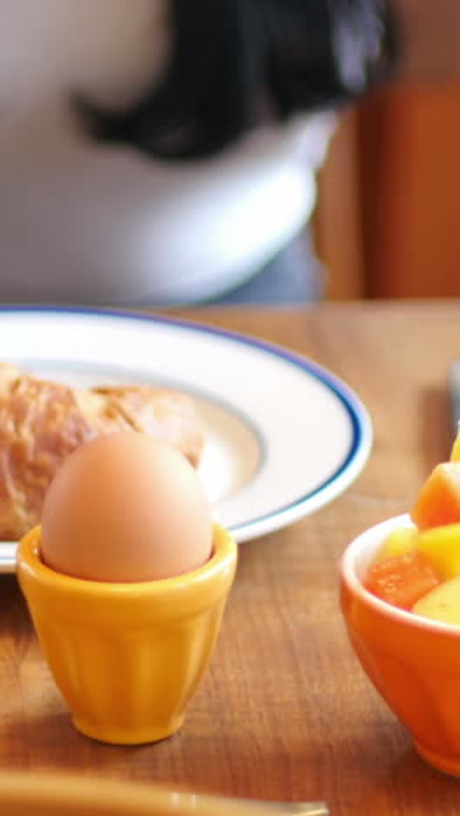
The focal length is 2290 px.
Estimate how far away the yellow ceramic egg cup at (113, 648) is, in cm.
59.8
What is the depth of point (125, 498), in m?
0.586
